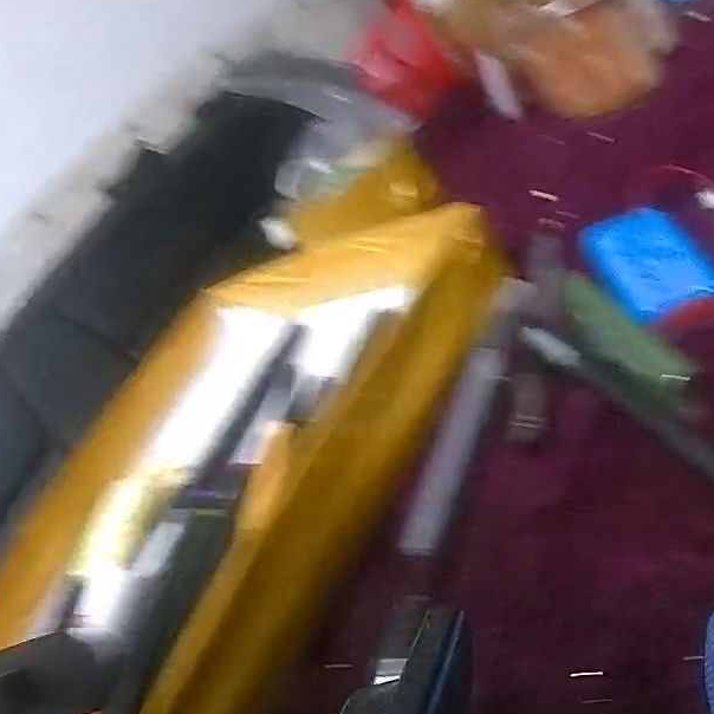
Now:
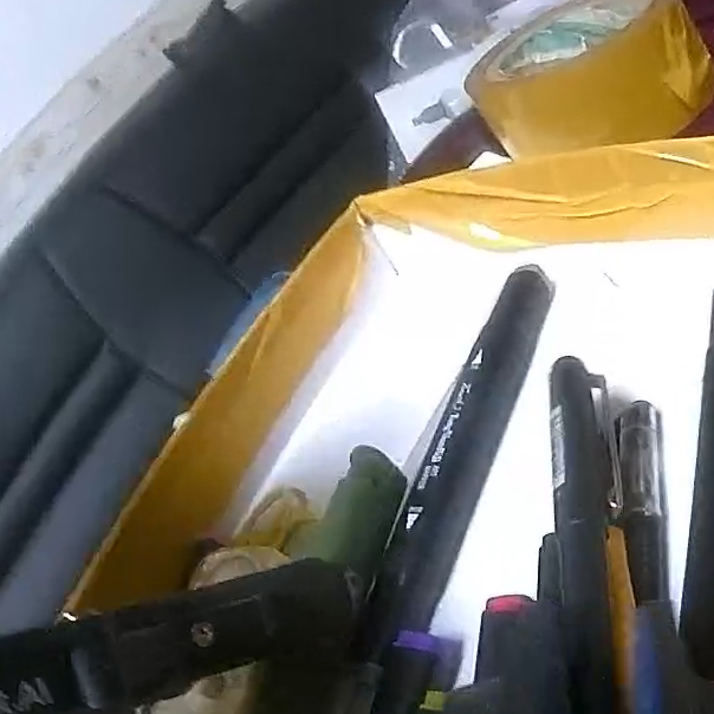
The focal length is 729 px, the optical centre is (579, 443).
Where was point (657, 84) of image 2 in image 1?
[379, 197]
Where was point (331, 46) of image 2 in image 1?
[243, 177]
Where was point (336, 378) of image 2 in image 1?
[195, 397]
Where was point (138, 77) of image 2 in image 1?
[76, 210]
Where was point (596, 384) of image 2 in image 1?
[308, 370]
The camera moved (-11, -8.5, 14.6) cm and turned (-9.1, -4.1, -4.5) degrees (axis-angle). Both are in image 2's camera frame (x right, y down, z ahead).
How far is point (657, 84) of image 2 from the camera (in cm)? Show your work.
In image 1: (379, 197)
Lens distortion: too large to triangulate
Estimated depth ≈ 27.0 cm
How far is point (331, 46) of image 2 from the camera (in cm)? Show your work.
In image 1: (243, 177)
Lens distortion: too large to triangulate
Estimated depth ≈ 105.4 cm
